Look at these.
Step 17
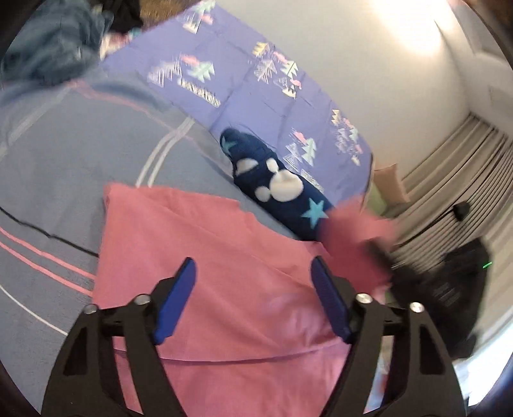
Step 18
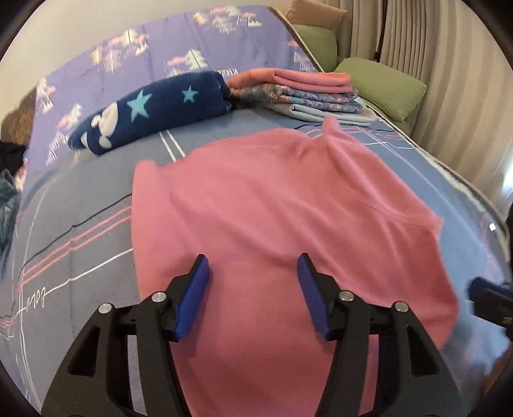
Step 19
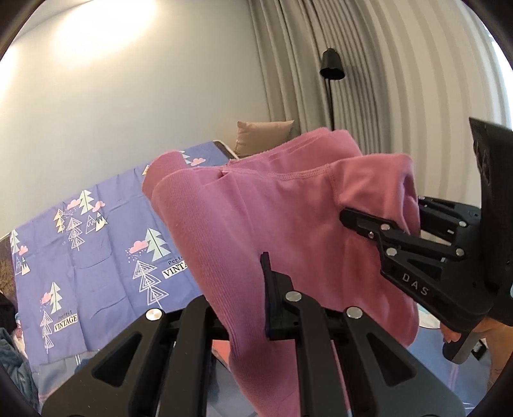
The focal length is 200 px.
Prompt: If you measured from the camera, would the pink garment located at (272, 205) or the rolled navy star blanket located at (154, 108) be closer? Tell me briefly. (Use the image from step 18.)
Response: Pretty sure it's the pink garment.

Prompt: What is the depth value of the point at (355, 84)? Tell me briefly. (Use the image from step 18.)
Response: I'd say 80.7cm.

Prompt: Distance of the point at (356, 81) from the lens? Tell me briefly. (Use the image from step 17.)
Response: Somewhere near 96.3cm.

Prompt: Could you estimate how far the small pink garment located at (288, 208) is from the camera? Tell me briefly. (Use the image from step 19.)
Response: I'd say 15.7cm.

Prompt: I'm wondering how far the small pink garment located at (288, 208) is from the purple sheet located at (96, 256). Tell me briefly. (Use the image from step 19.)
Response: Roughly 86.4cm in a straight line.

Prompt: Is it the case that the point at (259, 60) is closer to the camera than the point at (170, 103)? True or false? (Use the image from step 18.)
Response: False

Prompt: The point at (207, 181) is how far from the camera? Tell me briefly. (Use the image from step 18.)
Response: The camera is 16.8cm from the point at (207, 181).

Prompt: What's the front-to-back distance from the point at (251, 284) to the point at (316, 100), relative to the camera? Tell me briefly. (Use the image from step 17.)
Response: Estimated 74.9cm.

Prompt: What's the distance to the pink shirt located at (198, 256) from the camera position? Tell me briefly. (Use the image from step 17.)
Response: Maybe 18.4cm.

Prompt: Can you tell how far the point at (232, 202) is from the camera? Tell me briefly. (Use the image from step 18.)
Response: 14.9cm or so.

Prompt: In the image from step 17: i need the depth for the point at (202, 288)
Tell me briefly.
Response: Somewhere near 16.4cm.

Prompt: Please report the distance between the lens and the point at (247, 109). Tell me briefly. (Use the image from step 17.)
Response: That's 68.7cm.

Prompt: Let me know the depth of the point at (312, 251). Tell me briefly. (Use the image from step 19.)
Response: 15.3cm from the camera.

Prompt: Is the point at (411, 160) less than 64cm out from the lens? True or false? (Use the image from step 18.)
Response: True

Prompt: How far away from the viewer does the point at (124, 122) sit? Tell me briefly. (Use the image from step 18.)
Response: Around 26.6cm.

